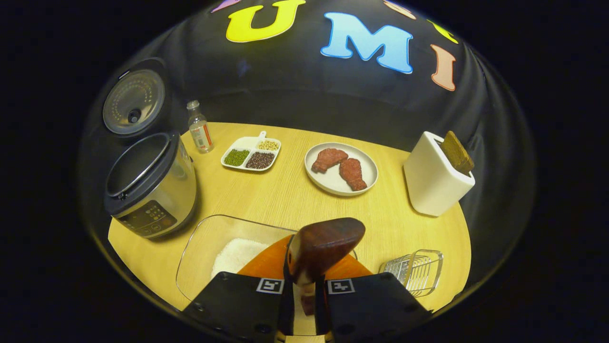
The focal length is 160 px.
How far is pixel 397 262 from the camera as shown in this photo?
7.20 inches

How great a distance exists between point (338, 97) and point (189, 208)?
2.170 feet

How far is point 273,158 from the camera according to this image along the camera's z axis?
1.364 feet

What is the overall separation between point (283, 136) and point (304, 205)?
340 mm

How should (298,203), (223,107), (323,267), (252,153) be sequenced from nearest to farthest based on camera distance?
(323,267), (298,203), (252,153), (223,107)

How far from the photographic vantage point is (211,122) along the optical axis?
2.141ft

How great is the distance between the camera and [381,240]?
0.863 ft

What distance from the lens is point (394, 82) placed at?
448 mm

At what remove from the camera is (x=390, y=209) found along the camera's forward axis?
325 mm

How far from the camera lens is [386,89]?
1.589ft

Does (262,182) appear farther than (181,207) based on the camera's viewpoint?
Yes

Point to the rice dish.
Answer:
(199, 247)

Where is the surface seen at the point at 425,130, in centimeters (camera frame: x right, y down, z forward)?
(64.4, -27.1, 58.7)

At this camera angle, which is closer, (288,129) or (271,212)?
(271,212)

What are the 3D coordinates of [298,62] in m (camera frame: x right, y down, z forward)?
(-0.026, -0.508, 0.447)

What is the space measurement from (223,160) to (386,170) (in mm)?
508

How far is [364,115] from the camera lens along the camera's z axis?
1.937 ft

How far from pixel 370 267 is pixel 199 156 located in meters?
0.598
